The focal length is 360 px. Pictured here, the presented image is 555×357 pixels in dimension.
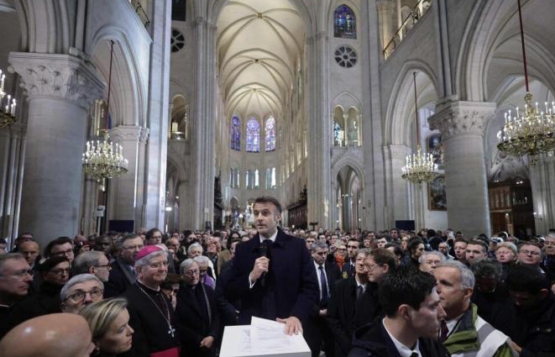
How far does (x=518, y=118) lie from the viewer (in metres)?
8.55

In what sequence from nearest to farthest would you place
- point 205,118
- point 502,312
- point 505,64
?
point 502,312
point 505,64
point 205,118

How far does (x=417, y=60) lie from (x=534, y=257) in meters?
9.45

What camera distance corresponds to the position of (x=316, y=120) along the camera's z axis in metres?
25.2

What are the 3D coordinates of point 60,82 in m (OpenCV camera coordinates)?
(-4.12, -1.82, 6.83)

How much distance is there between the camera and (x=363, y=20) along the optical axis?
1625 centimetres

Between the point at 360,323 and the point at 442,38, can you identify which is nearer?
the point at 360,323

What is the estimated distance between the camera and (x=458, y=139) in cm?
981

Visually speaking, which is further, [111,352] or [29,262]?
[29,262]

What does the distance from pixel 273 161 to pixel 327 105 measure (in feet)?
86.4

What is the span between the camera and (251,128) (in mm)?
52442

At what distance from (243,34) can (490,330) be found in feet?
119

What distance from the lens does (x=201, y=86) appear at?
2312cm

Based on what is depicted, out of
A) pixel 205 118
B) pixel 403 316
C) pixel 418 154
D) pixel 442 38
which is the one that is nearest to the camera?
pixel 403 316

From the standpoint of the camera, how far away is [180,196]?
2455cm

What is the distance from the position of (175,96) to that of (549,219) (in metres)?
21.8

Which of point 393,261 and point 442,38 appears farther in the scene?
point 442,38

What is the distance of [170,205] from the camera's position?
3052cm

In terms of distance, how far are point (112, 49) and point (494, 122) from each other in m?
24.1

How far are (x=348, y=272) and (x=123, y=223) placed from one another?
7.66m

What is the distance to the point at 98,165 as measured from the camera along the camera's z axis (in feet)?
32.1

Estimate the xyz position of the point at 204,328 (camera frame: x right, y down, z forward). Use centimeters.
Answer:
(-67, 138, 331)

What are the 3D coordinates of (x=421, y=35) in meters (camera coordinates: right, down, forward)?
(4.73, -4.71, 11.98)
